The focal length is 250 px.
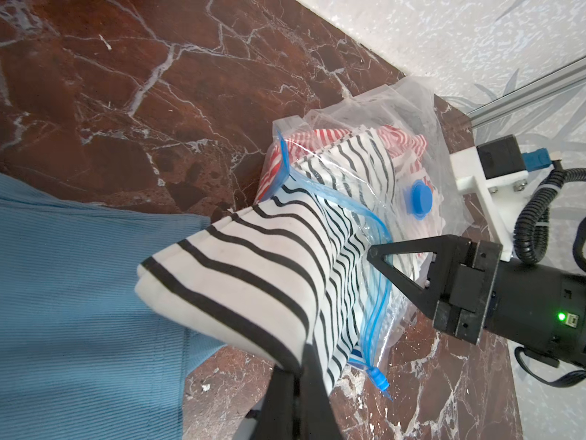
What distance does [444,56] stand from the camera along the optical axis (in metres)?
0.472

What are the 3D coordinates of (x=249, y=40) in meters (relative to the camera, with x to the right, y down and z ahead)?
(-0.049, -0.190, 0.278)

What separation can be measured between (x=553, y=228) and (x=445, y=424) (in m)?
0.446

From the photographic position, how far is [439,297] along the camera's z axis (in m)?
0.198

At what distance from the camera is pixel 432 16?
0.398 metres

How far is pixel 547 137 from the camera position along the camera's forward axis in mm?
530

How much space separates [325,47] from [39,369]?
0.417 m

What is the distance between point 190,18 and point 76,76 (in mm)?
120

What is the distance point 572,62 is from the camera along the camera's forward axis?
487 mm

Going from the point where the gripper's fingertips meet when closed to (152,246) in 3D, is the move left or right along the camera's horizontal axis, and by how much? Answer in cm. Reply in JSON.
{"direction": "left", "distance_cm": 10.2}

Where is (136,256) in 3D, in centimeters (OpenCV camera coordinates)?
(-10.9, 2.4, 17.4)

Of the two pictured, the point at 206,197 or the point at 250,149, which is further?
the point at 250,149

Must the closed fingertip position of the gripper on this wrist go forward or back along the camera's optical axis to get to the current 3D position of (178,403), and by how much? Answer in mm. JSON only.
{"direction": "forward", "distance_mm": 75}

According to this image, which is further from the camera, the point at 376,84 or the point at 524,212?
the point at 376,84

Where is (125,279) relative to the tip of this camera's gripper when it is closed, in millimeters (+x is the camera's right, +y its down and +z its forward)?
(-115, -12, 74)

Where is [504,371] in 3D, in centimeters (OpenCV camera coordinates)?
(42.2, 28.3, 48.7)

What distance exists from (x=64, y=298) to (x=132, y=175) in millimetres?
90

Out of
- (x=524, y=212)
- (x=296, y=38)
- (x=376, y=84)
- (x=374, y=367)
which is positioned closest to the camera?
(x=524, y=212)

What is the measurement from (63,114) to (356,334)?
0.286m

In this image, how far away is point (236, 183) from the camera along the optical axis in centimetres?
24.2

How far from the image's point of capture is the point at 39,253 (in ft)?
0.480

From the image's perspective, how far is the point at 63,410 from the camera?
0.141 meters

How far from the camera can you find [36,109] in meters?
0.171

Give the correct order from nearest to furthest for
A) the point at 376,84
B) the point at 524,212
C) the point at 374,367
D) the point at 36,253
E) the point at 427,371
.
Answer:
1. the point at 36,253
2. the point at 524,212
3. the point at 374,367
4. the point at 427,371
5. the point at 376,84

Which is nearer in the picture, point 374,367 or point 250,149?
point 374,367

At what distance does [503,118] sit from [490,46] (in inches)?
8.40

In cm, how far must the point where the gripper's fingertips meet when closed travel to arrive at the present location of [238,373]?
14.9
